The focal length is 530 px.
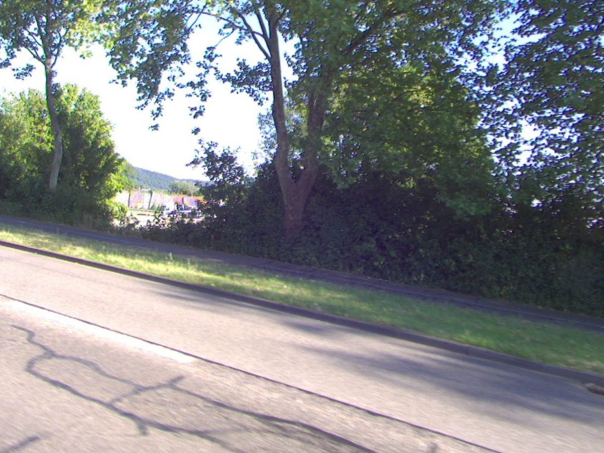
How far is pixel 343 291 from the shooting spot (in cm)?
1179

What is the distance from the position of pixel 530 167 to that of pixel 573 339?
5001mm

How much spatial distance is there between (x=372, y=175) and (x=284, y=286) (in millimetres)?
7921

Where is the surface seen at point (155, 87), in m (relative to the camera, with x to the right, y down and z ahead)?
(-4.37, -3.99, 15.57)

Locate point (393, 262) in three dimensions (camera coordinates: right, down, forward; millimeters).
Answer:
(2836, 1077, 16929)

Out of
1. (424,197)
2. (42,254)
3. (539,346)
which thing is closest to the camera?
(539,346)

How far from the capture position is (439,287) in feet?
53.1

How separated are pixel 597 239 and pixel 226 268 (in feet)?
33.4

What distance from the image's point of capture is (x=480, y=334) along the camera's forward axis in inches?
353

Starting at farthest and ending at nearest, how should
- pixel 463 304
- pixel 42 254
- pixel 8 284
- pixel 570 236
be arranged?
1. pixel 570 236
2. pixel 463 304
3. pixel 42 254
4. pixel 8 284

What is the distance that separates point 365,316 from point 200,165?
12.2 metres

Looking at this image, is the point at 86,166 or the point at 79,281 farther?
the point at 86,166

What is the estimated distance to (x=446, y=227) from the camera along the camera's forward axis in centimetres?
1669

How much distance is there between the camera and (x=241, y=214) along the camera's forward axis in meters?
19.2

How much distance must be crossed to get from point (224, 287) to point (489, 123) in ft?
29.7

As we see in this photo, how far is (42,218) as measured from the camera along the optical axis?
71.4 ft

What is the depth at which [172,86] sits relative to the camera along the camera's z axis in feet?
57.6

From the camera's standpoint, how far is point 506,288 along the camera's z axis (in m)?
15.8

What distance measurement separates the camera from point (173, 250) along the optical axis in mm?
17515

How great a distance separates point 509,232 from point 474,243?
1053mm

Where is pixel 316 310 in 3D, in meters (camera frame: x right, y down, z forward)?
(0.22, 1.36, 8.97)

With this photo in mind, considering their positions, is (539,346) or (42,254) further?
(42,254)

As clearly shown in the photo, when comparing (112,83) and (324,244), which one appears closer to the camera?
(112,83)
